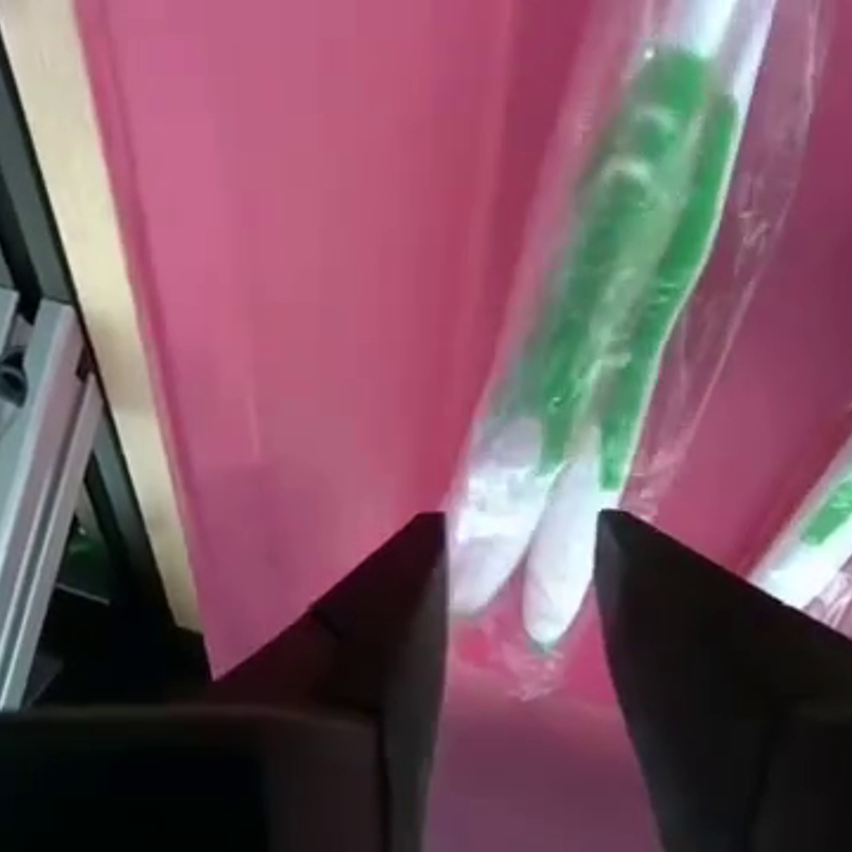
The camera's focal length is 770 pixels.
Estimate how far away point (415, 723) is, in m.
0.08
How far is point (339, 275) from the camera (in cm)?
12.2
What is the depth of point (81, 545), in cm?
20.2
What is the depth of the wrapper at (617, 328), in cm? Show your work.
Real span ≈ 3.1 cm
Edges: (516, 295), (724, 363)
Span in pixels = sqrt((724 - 516)^2 + (363 - 295)^2) = 219 px
Distance = focal length * real span / span in pixels = 770 * 3.1 / 219 = 10.9 cm
